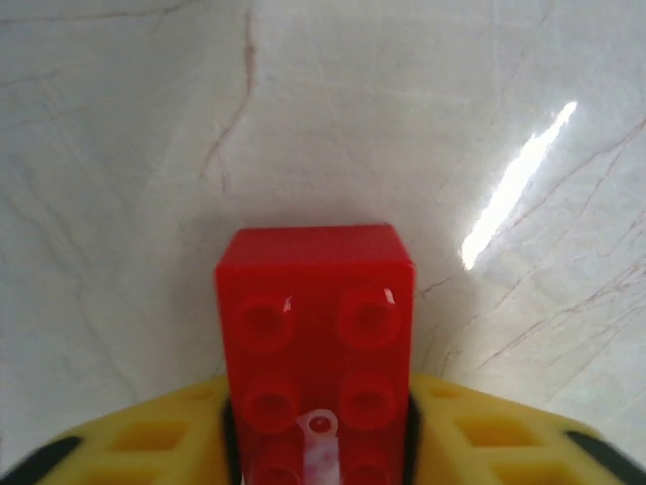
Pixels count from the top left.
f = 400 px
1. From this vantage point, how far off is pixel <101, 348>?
89 millimeters.
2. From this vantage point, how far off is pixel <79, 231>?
79 millimeters.
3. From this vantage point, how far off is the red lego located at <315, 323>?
65 millimeters.
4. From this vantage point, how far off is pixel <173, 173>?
75 millimeters.
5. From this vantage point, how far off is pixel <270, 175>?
75 millimeters.
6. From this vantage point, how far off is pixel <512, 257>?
81 millimeters.
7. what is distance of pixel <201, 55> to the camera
68 millimeters.
